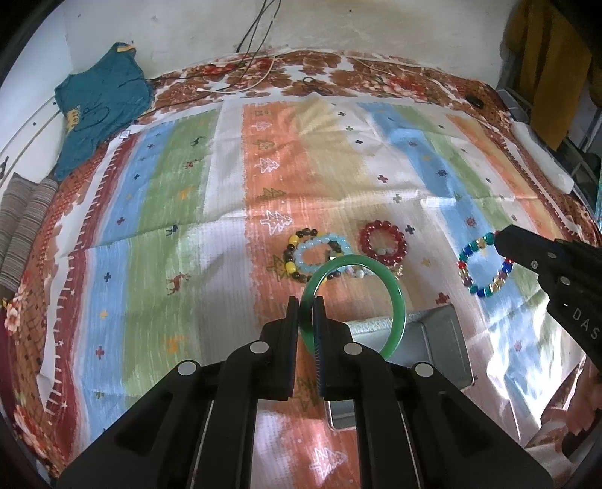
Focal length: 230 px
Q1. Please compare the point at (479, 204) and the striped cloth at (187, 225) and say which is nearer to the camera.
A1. The striped cloth at (187, 225)

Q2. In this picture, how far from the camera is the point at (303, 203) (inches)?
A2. 13in

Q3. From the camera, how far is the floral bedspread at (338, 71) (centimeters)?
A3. 62cm

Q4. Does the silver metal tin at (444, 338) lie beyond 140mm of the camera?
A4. Yes

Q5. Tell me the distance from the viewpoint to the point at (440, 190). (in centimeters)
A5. 36cm

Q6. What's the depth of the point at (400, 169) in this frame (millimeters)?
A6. 382mm

